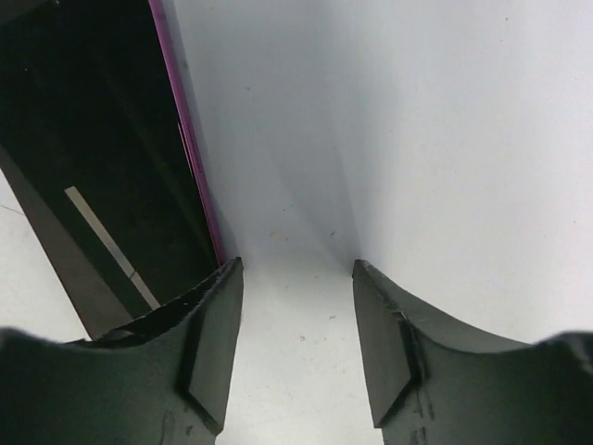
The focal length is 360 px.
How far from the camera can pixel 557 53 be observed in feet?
0.363

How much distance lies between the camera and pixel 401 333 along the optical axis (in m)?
0.076

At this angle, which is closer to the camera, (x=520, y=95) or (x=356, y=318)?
(x=520, y=95)

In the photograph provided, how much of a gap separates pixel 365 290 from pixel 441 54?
0.259ft

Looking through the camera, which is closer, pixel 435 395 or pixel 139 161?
pixel 435 395

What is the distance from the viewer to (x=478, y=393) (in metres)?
0.050

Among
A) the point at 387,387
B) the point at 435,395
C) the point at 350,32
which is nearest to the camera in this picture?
the point at 435,395

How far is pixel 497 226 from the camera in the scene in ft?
0.455

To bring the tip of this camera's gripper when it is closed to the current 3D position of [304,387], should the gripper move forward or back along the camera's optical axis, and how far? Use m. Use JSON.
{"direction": "forward", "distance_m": 0.034}

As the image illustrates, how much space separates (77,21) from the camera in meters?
0.111

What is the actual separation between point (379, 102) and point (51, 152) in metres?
0.119

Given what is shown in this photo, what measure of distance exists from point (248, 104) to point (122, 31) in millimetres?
44

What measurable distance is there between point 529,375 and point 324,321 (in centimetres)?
12.8

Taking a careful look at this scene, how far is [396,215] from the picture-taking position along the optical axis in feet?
0.455

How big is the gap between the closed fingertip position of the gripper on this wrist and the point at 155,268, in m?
0.061

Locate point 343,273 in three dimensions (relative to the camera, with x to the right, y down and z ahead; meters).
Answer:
(0.018, 0.020, 0.152)

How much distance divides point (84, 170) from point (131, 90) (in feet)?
0.121

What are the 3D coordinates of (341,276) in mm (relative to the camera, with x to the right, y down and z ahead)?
(17, 22, 152)

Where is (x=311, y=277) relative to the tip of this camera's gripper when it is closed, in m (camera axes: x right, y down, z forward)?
(0.006, 0.005, 0.004)

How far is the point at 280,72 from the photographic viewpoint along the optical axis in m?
0.117

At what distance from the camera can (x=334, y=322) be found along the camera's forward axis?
16.4 centimetres

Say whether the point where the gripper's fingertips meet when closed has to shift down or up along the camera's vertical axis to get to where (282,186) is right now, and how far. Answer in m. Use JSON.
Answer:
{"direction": "up", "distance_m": 0.031}

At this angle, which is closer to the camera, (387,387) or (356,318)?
(387,387)

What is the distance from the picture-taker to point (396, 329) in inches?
3.14

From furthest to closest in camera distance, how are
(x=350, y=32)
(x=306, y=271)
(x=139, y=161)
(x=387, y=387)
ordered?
(x=306, y=271)
(x=139, y=161)
(x=350, y=32)
(x=387, y=387)

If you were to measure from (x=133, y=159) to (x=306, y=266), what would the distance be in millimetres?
78

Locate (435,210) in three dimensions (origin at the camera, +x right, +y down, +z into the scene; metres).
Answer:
(0.051, -0.005, 0.137)
